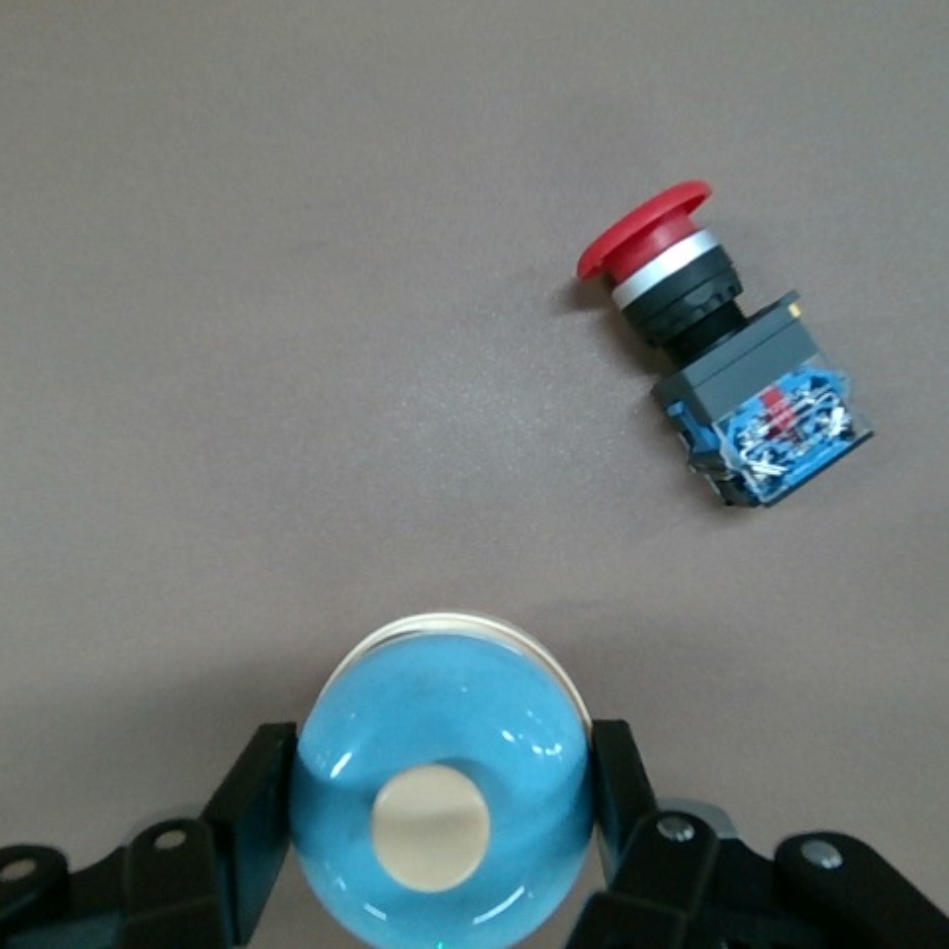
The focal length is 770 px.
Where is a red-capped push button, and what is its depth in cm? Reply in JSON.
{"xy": [661, 222], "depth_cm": 18.0}
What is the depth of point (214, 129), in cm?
21.0
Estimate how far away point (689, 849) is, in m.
0.108
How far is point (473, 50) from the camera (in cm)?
21.4
